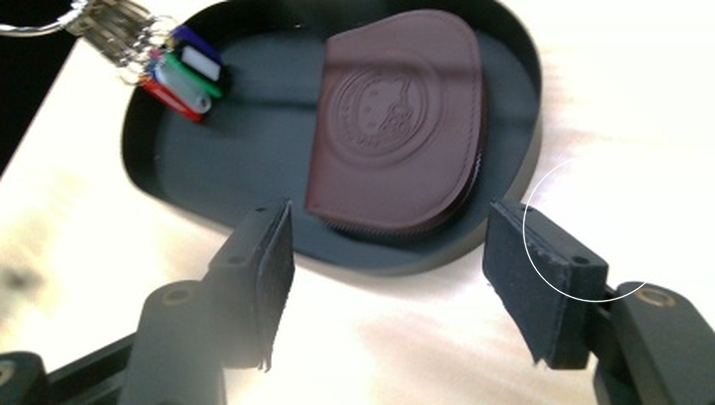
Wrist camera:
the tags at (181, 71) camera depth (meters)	0.25
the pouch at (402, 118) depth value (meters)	0.17
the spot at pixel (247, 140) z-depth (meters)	0.26
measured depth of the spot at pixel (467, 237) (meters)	0.16
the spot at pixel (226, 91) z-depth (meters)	0.28
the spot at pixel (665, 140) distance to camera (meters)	0.15
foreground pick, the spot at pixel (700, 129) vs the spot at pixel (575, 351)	spot at pixel (575, 351)
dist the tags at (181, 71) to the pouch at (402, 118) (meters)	0.17
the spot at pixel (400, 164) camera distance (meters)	0.17
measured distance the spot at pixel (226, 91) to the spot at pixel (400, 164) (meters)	0.18
